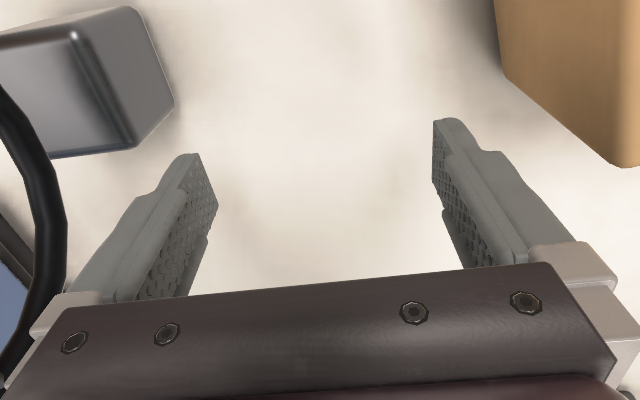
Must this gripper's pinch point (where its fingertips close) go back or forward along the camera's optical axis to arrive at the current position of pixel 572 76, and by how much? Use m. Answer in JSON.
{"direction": "back", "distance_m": 0.044}

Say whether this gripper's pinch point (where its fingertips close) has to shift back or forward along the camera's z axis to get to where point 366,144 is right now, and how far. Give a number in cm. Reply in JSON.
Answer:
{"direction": "forward", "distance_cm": 4.6}

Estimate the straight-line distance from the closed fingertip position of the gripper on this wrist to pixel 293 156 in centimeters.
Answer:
5.5

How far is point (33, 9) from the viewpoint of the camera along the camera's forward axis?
0.165 meters

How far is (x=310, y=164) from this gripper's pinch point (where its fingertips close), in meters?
0.055

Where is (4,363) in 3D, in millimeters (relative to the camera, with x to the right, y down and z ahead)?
(-96, 50, 110)

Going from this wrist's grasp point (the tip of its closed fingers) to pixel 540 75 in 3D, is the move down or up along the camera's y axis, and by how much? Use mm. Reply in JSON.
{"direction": "up", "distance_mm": 30}

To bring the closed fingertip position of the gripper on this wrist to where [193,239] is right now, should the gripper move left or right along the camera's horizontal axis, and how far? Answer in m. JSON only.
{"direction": "left", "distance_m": 0.046}

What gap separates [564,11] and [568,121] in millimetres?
36

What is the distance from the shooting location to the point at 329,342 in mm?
58

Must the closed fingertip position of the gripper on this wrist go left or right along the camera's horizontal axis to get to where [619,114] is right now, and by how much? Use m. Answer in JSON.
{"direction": "right", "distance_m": 0.079}

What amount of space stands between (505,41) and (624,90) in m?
0.075

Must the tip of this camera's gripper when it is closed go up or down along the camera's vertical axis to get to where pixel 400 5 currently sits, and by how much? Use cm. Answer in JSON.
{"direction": "up", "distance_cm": 7.1}

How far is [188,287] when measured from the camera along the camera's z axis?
121 mm

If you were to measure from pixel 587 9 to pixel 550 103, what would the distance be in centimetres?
4.3

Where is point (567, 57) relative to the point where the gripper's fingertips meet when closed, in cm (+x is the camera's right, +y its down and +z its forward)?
(7.5, -2.8, -4.5)

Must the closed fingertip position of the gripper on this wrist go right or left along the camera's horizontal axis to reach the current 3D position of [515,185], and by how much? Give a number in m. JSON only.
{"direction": "right", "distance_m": 0.054}

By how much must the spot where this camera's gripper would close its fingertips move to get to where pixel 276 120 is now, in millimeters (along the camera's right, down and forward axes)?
(-22, -28, 40)

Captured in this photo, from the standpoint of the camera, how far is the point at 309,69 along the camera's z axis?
176mm

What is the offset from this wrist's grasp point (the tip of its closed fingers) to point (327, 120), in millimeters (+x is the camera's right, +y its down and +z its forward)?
(5, -28, 39)
